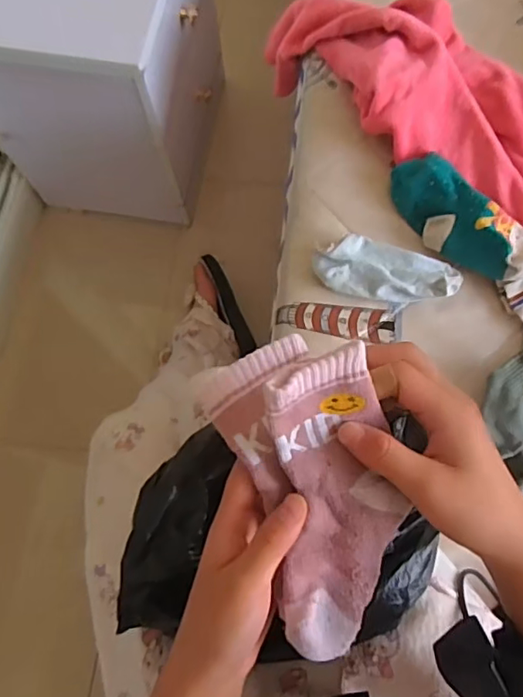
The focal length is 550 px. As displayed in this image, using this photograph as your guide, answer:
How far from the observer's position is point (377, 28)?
687 millimetres

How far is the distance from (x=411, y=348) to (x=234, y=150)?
54.10 inches

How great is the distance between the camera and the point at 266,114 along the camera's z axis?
4.967 ft

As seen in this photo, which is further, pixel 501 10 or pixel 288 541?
pixel 501 10

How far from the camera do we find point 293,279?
64.8cm

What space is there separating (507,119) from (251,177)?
1018 mm

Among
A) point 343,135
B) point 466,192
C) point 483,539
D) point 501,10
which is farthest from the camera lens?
point 501,10

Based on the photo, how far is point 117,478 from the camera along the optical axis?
1.876ft

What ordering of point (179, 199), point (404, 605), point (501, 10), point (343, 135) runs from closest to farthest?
1. point (404, 605)
2. point (343, 135)
3. point (501, 10)
4. point (179, 199)

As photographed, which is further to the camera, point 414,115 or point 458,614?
point 414,115

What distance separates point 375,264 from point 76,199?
0.747 m

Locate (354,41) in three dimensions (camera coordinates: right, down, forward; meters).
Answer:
(0.121, -0.400, 0.707)

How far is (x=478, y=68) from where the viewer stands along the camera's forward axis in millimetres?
688

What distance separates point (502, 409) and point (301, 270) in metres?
0.270

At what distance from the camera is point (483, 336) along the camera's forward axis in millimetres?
617

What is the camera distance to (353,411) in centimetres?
29.0

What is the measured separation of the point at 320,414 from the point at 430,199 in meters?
0.433

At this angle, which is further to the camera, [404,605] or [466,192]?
[466,192]

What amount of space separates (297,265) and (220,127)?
103.1 centimetres

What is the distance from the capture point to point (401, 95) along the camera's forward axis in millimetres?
642

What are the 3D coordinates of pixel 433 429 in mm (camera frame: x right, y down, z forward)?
(91, 43, 286)

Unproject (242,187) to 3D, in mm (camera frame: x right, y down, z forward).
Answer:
(-54, -469, 1608)

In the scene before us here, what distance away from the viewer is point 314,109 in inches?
28.31
